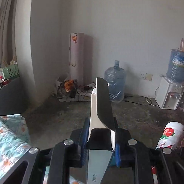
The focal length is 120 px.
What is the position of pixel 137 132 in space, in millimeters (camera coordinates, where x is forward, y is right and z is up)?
(958, 417, -377)

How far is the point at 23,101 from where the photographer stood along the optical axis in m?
1.180

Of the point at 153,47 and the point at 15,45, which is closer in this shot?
the point at 15,45

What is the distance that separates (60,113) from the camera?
1199 millimetres

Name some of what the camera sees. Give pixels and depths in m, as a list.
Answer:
- dispenser (171, 95): 1.166 m

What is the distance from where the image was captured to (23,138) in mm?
463

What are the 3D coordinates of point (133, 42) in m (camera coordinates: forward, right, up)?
(1.273, 0.505, 0.629)

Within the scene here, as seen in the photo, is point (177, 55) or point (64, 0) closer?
point (177, 55)

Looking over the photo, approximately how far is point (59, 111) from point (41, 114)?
206 millimetres

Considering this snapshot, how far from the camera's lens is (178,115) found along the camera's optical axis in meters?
1.130

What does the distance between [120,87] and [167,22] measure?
1.077 metres

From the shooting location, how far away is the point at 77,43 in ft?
4.137

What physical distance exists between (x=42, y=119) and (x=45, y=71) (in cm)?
59.3

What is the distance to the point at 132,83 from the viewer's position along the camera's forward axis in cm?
150.8

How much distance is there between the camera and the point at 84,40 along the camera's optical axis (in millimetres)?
1428

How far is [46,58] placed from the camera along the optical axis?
1320 mm

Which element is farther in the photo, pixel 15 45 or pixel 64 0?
pixel 64 0

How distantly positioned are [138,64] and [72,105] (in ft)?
3.242
